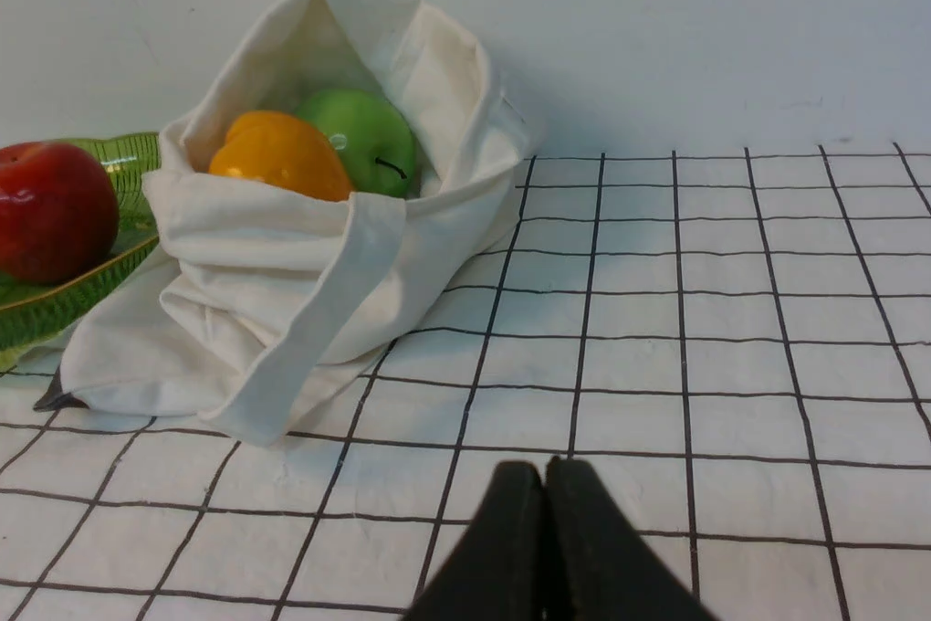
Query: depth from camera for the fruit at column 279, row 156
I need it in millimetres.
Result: Around 395 mm.
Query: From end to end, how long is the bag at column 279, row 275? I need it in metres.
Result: Around 0.250 m.
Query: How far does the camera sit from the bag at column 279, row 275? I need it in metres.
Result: Around 0.377 m.
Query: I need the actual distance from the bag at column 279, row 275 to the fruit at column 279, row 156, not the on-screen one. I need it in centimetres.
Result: Around 6.0 cm.
